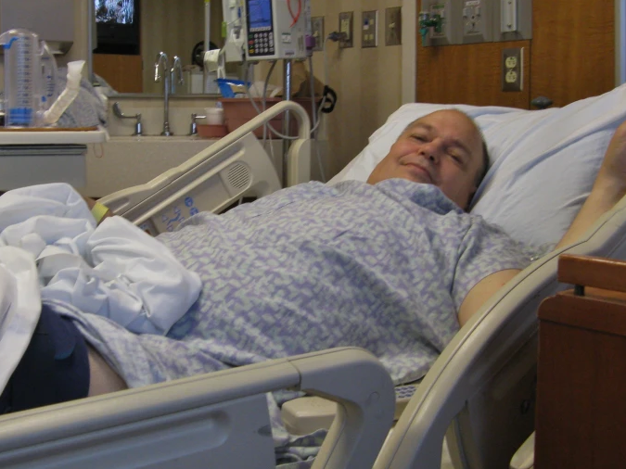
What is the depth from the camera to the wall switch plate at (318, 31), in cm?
368.2
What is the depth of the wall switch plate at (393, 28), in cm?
326.0
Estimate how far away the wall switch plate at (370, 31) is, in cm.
340.0
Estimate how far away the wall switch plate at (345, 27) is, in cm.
351.8
